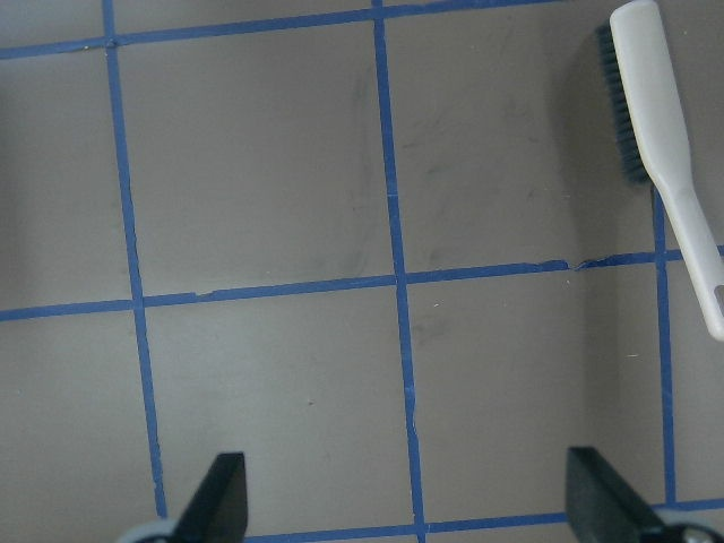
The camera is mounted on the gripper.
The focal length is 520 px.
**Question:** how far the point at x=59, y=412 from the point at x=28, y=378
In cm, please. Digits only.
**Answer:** 4.3

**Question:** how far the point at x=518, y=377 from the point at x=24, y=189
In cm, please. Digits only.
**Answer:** 49.2

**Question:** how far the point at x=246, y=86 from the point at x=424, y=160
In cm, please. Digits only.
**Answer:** 17.5

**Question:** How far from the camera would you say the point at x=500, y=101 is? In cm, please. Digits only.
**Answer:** 47.1

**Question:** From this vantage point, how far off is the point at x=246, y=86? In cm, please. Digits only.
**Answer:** 47.4

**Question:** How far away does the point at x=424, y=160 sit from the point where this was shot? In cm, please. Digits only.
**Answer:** 47.6

